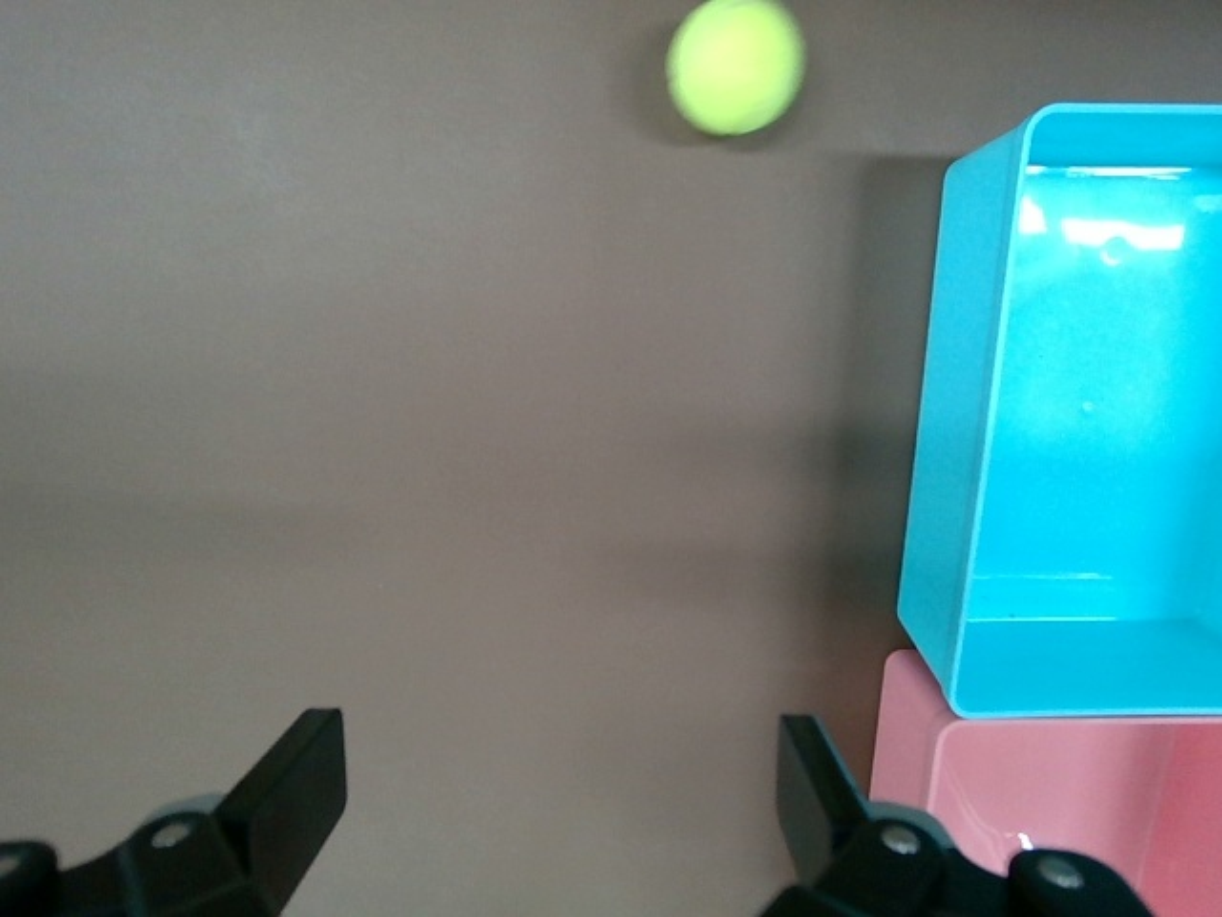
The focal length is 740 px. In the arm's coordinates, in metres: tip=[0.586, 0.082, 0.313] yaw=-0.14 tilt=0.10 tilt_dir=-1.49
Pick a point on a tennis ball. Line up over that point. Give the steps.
Tennis ball: at (736, 58)
Spot straight below the gripper: (582, 452)
Error right in the image ~ 0.084 m
Error up in the image ~ 0.213 m
Image right, in the arm's axes = (cos(yaw), sin(yaw)) = (cos(-0.14), sin(-0.14)) = (0.990, -0.140)
Image up, in the arm's axes = (-sin(yaw), cos(yaw)) = (0.140, 0.990)
Move = error right * image right + error up * image up = 0.084 * (0.990, -0.140) + 0.213 * (0.140, 0.990) = (0.113, 0.199) m
Target = tip + move = (0.586, 0.082) + (0.113, 0.199) = (0.699, 0.281) m
Length of the move = sqrt(0.113**2 + 0.199**2) = 0.229 m
Already lined up (within 0.02 m)? 0.229 >= 0.02, so no
